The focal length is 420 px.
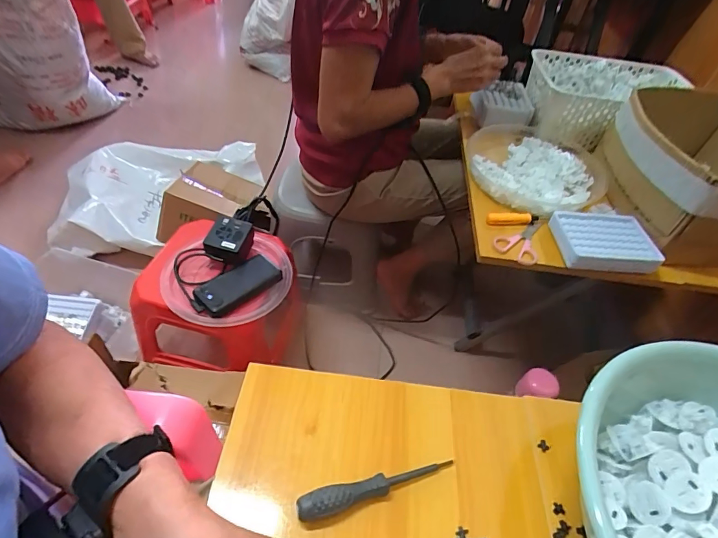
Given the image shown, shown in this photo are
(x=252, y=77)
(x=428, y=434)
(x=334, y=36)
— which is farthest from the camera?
(x=252, y=77)

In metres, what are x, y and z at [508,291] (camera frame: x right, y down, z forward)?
(0.355, 0.053, 1.005)

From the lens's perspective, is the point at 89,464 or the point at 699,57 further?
the point at 699,57

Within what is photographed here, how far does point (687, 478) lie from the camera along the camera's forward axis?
34.7cm

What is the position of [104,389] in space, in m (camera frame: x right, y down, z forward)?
(-0.188, 0.089, 0.313)

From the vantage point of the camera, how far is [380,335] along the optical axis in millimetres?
1062

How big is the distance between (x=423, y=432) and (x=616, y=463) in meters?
0.17

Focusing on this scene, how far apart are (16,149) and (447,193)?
1.13 metres

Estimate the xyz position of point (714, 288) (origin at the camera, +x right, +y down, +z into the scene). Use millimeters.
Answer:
(477, 25, 567)

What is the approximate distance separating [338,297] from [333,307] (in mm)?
31

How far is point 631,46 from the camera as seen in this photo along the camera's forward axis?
3.007ft

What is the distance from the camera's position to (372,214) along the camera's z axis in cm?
83.3

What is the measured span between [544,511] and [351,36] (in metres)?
0.53

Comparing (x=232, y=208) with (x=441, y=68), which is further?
(x=232, y=208)

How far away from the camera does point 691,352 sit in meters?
0.38

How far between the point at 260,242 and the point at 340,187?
0.641 ft

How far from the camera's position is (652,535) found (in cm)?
33.1

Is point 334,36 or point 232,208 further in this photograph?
point 232,208

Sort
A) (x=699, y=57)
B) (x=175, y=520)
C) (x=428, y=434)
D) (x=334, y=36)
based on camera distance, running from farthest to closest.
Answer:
(x=699, y=57), (x=334, y=36), (x=428, y=434), (x=175, y=520)

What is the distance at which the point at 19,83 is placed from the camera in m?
1.03

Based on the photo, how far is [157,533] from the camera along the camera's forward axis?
0.24 m

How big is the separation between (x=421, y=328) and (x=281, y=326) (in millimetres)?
355

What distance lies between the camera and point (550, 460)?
1.325 feet
